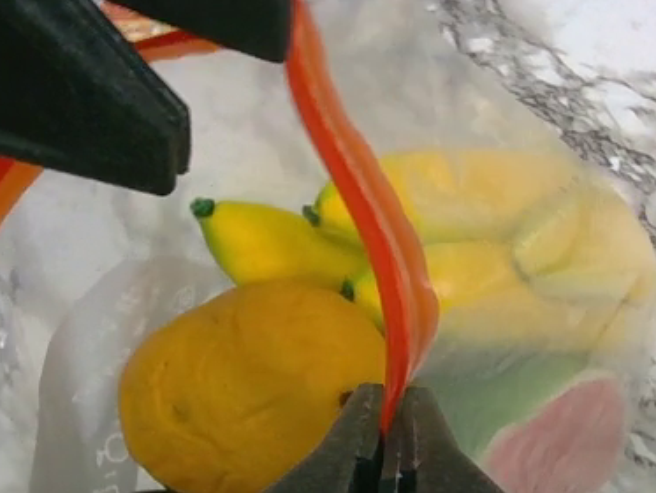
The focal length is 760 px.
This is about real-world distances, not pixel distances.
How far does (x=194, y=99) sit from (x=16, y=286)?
0.495ft

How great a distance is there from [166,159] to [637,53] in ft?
1.293

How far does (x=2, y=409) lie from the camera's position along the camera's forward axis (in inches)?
16.88

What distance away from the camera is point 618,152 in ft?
1.327

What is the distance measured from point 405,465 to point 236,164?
377 millimetres

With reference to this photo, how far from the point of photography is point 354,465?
3.85 inches

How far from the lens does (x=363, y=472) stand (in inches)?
3.83

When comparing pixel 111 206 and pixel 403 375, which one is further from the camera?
pixel 111 206

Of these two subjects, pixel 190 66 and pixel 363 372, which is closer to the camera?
pixel 363 372

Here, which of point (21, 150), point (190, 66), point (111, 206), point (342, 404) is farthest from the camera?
point (190, 66)

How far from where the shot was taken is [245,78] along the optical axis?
1.599ft

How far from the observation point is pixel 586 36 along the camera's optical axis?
0.442 metres

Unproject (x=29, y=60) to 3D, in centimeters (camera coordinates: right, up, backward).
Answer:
(-3.5, 2.2, -9.6)

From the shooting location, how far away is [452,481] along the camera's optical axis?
90 millimetres

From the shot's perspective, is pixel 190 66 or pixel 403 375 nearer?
pixel 403 375

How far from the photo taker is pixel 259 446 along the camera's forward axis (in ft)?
0.585

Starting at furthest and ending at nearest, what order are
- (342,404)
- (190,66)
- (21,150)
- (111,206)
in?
1. (190,66)
2. (111,206)
3. (342,404)
4. (21,150)

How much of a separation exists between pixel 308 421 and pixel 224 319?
0.111 feet

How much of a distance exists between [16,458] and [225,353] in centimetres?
27.9

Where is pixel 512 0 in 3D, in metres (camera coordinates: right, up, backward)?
(0.114, 0.149, -0.465)

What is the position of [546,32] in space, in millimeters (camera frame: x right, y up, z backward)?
(130, 127, -449)

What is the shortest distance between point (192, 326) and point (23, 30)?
0.110m

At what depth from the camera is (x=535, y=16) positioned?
0.456 metres
